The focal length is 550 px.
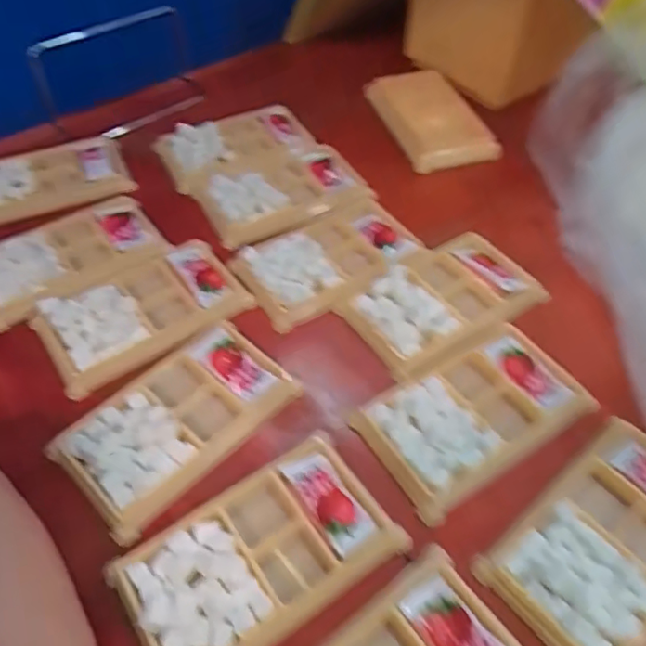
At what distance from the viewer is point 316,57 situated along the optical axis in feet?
2.30

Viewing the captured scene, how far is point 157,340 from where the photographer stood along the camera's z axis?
0.38 metres

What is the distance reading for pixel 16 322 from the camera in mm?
393

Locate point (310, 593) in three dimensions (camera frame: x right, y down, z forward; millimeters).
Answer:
(-6, 135, 277)

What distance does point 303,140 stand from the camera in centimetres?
53.5

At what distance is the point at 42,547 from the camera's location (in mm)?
256

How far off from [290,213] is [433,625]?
313mm

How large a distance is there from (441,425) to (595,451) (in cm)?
9.1

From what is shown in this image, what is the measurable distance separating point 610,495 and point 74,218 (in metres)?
0.43

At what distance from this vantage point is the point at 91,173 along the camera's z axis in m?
0.51

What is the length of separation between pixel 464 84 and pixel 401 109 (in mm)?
98

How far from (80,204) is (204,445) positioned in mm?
264

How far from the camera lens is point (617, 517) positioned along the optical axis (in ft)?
1.00

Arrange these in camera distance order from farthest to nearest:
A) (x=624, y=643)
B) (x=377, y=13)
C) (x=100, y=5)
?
(x=377, y=13)
(x=100, y=5)
(x=624, y=643)

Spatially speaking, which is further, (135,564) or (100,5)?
(100,5)

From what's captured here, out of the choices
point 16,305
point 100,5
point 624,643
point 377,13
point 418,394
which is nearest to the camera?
point 624,643

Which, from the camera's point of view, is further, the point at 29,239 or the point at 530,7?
the point at 530,7

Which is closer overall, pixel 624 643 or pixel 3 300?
pixel 624 643

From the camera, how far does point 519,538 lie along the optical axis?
0.970ft

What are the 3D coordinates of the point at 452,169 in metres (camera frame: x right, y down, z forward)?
(0.121, -0.144, 0.520)

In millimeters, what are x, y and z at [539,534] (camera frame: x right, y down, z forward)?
(115, 112, 295)

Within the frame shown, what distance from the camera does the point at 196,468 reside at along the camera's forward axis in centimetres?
31.9
